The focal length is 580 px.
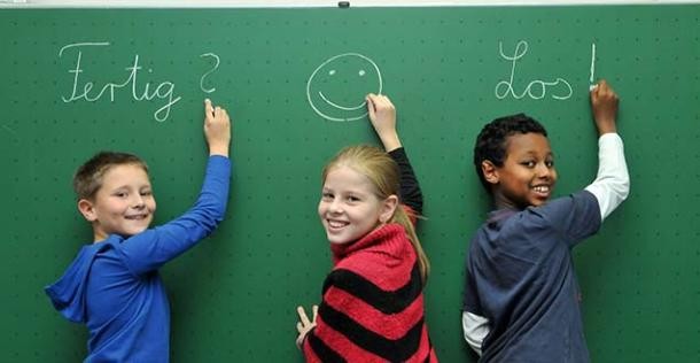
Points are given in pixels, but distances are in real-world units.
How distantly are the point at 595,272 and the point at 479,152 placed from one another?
0.42m

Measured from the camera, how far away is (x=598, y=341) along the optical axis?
1.43 meters

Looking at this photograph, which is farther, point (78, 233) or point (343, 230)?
point (78, 233)

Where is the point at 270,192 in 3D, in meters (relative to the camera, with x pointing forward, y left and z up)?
(1.45, 0.20, -0.03)

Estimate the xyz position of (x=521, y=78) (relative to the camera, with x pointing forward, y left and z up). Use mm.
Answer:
(1449, -427, 256)

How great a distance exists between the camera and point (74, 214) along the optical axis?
1.45 m

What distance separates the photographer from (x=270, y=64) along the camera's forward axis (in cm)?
146

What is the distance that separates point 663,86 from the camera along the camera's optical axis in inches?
56.8

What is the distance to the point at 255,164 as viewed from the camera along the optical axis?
145 cm

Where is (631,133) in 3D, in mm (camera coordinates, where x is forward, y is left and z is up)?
(1438, -696, 118)

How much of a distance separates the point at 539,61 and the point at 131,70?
40.3 inches

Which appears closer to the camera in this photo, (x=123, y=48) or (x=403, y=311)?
(x=403, y=311)

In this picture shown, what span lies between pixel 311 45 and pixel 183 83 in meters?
0.34

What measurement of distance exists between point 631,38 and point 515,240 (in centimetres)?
62

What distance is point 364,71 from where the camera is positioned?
145 cm

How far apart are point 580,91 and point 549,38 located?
0.50 ft

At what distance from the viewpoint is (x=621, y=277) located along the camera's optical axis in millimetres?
1432

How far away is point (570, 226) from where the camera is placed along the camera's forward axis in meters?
1.28

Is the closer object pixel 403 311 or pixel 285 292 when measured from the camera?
pixel 403 311

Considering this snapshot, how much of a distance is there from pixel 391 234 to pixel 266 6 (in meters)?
0.69

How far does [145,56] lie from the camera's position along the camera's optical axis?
1.46m
